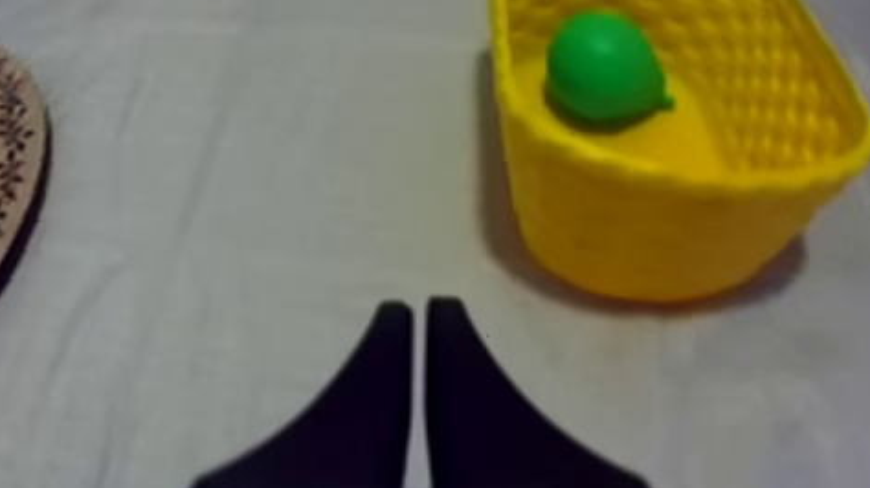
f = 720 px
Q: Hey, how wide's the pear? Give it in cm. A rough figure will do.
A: 7 cm
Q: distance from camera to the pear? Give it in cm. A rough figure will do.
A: 38 cm
